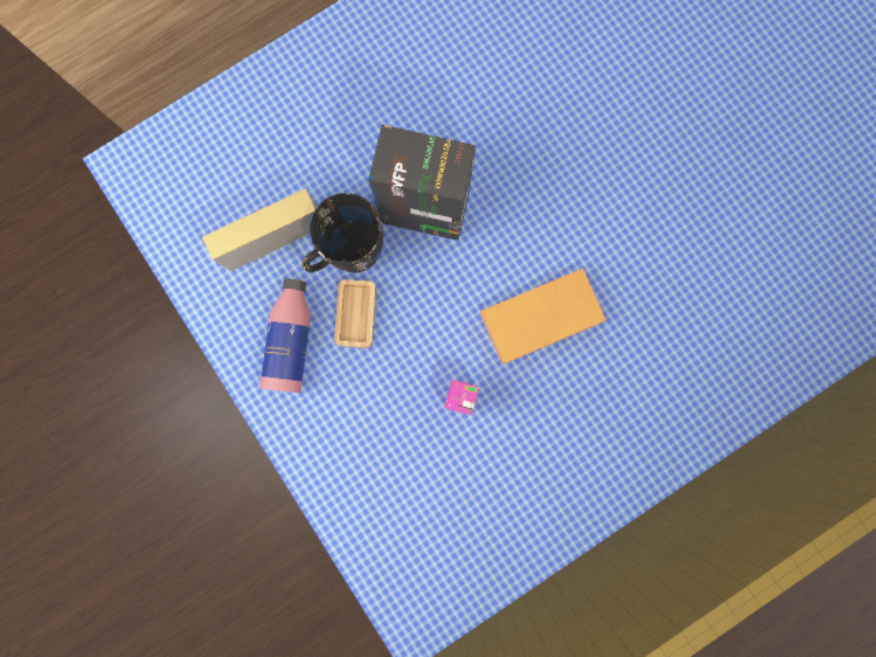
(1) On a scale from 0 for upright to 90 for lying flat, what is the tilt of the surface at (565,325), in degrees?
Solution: Around 90°
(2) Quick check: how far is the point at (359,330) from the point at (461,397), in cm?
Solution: Around 18.9 centimetres
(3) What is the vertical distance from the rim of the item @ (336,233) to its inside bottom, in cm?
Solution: Around 10.3 centimetres
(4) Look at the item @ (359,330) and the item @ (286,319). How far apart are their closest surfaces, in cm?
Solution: Around 3.3 centimetres
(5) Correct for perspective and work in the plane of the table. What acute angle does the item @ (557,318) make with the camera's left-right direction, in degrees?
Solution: Around 23°
